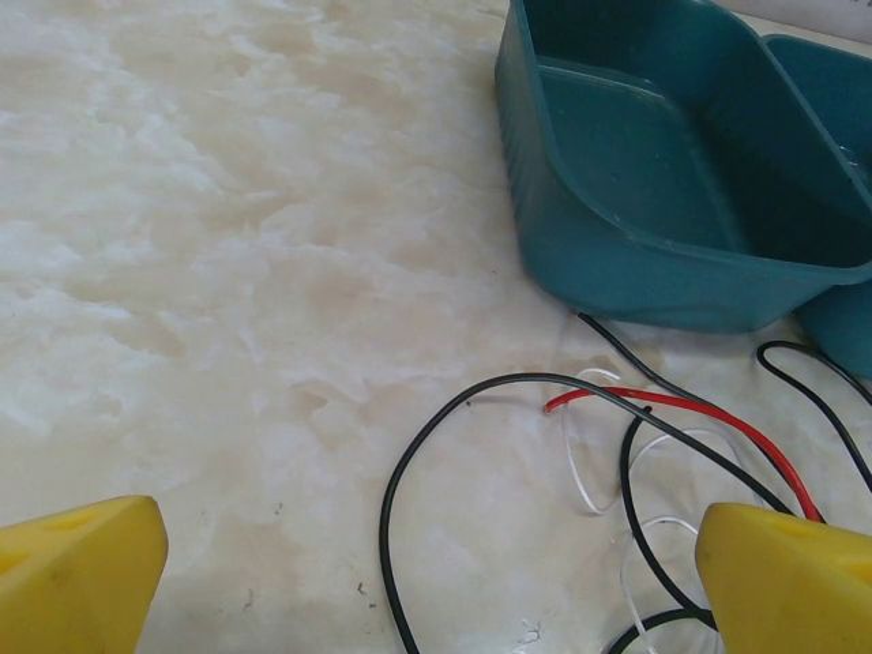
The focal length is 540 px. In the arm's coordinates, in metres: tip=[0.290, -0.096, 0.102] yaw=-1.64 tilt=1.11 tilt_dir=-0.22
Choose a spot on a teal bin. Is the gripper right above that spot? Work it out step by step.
Teal bin: at (686, 198)
Going straight down, the gripper lands at: (350, 609)
Error right in the image ≈ 0.183 m
Error up in the image ≈ 0.229 m
Image right, in the arm's axes = (cos(yaw), sin(yaw)) = (cos(-1.64), sin(-1.64)) = (-0.069, -0.998)
Image up, in the arm's axes = (-sin(yaw), cos(yaw)) = (0.998, -0.069)
Move = error right × image right + error up × image up = 0.183 × (-0.069, -0.998) + 0.229 × (0.998, -0.069) = (0.216, -0.198) m
Target = tip + move = (0.290, -0.096) + (0.216, -0.198) = (0.506, -0.294) m
Distance to move = √(0.216² + (-0.198)²) = 0.293 m
Lined up (within 0.02 m)? 0.293 ≥ 0.02, so no
